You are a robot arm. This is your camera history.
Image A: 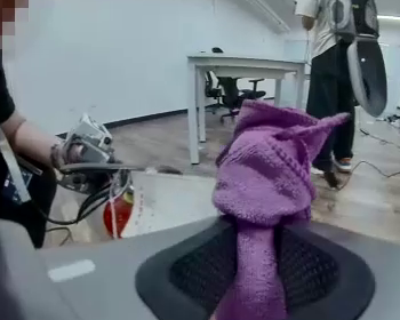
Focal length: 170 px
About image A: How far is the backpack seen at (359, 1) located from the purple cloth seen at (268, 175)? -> It's about 1.11 meters.
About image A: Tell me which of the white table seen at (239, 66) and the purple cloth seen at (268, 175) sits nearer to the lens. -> The purple cloth is closer.
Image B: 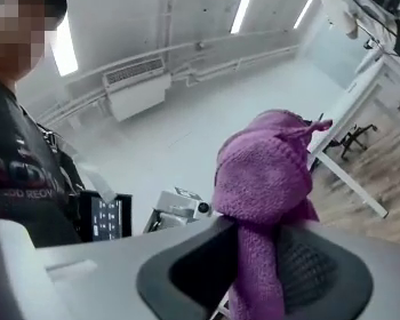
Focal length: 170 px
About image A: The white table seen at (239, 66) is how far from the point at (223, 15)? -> approx 3.16 meters
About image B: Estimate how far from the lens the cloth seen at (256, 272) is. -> It's about 0.10 meters away.
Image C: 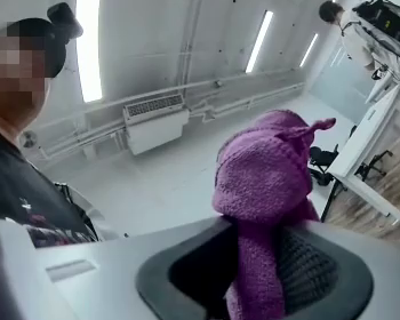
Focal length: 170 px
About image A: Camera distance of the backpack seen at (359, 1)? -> That's 0.39 meters.
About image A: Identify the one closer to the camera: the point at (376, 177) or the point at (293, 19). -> Looks like the point at (376, 177).
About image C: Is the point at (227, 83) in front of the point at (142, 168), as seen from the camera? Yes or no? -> no
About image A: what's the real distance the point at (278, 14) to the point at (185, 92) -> Best guess: 3.71 meters.
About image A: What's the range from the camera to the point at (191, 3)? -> The point at (191, 3) sits about 2.44 meters away.
